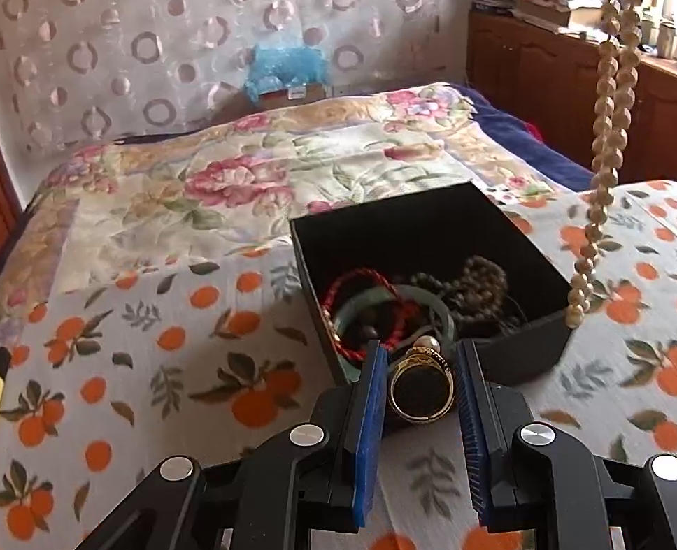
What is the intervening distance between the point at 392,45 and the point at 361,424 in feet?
7.052

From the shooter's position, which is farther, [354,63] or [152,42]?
[354,63]

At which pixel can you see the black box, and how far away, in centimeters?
(528, 358), 20.5 centimeters

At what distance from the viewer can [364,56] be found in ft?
6.254

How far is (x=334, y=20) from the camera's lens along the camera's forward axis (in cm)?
178.5

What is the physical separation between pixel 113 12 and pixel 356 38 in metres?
1.176

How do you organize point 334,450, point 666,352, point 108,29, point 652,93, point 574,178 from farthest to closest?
point 108,29 → point 652,93 → point 574,178 → point 666,352 → point 334,450

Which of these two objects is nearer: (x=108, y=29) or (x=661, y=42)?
(x=661, y=42)

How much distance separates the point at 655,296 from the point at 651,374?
7.6cm

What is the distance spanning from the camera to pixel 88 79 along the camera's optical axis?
1.598 meters

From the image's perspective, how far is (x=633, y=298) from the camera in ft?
0.847

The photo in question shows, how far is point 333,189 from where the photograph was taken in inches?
37.77

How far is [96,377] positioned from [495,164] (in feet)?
3.265

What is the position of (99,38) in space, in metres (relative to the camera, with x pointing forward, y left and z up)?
(1.506, 1.136, 1.003)

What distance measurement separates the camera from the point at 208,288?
1.009ft

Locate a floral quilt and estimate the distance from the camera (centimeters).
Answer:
[255, 177], 104.0 centimeters

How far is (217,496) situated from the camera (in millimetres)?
70

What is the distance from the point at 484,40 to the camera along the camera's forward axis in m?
1.854

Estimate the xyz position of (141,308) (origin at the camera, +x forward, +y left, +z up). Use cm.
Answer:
(29.8, 14.9, -2.6)

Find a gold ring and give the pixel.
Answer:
(421, 388)
